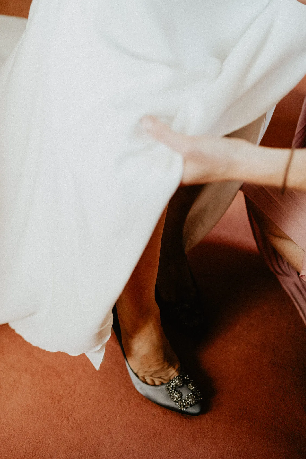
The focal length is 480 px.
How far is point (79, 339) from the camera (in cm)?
57.2
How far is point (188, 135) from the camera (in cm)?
46.4
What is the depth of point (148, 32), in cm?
46.3
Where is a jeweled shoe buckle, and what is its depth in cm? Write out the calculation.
Pixel: (179, 395)
Edges: (173, 378), (193, 405)
Size in the image = √((193 − 173)² + (405 − 378)²) = 34 px
Physical size ≈ 4.8 cm
Distance from the camera = focal length × physical size ÷ size in the image = 480 × 4.8 ÷ 34 = 67.8 cm
